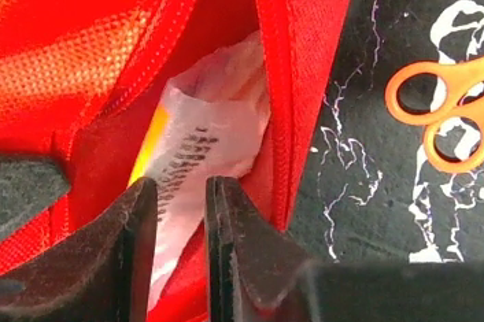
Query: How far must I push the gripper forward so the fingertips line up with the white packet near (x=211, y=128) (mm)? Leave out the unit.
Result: 6
